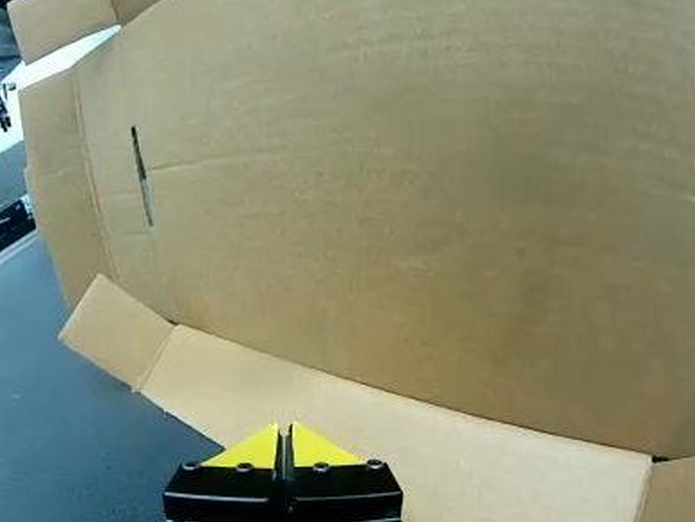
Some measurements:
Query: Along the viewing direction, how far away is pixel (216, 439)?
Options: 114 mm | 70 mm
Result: 114 mm
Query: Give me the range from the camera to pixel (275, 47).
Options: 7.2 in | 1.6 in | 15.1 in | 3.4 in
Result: 3.4 in
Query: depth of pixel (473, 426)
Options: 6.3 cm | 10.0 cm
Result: 10.0 cm
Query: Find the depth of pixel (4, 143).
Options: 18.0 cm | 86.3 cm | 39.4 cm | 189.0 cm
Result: 189.0 cm
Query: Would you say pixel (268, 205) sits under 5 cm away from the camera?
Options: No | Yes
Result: No
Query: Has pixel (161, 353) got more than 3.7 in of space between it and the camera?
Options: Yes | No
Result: Yes
